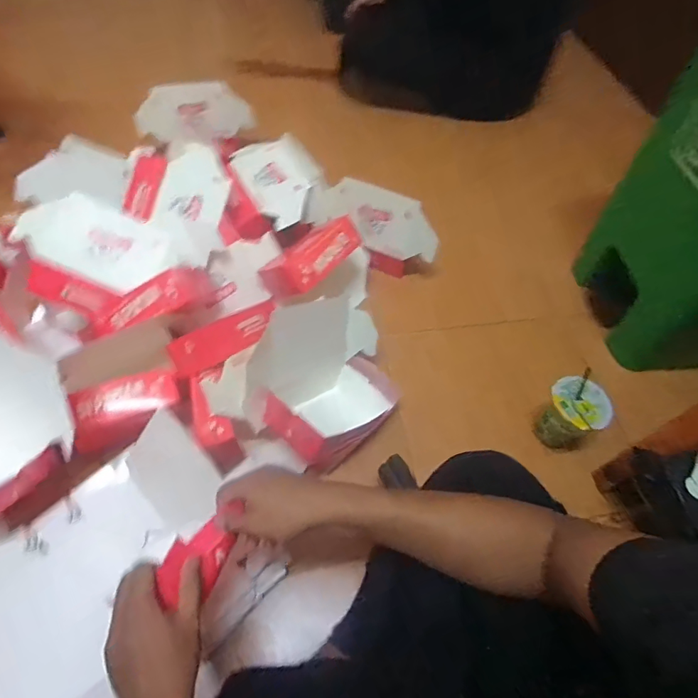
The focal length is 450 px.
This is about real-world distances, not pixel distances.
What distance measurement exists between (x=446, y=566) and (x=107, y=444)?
520 mm

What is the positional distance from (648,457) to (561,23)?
1.13m

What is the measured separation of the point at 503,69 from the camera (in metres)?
1.26

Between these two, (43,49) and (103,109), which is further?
(103,109)

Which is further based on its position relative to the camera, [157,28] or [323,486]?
[157,28]

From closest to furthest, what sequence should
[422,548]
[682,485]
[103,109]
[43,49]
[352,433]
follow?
[422,548] → [682,485] → [352,433] → [43,49] → [103,109]

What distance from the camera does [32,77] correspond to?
4.053 feet

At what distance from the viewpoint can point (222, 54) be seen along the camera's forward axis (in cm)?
138.2

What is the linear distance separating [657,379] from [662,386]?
15mm

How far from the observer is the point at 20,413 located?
0.72 m

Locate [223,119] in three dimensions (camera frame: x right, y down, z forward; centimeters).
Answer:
(-31.6, -58.0, 113.4)

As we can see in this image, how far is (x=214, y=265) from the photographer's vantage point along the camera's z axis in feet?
2.75

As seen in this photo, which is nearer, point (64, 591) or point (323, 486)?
point (323, 486)

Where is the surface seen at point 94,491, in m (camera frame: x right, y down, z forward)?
(-0.380, 0.213, 0.671)

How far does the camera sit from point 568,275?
104.6 cm

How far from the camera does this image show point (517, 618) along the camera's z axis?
0.55 metres

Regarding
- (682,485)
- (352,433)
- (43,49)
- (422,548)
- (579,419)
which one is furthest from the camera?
(43,49)

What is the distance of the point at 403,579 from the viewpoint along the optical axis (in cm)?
60.5

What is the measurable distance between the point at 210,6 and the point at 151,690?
1.59 metres

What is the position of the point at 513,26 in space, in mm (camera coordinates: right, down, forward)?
(433, -848, 1184)

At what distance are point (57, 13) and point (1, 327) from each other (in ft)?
3.37

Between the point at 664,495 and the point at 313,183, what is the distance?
0.83 metres

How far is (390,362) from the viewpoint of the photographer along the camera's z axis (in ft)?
2.68
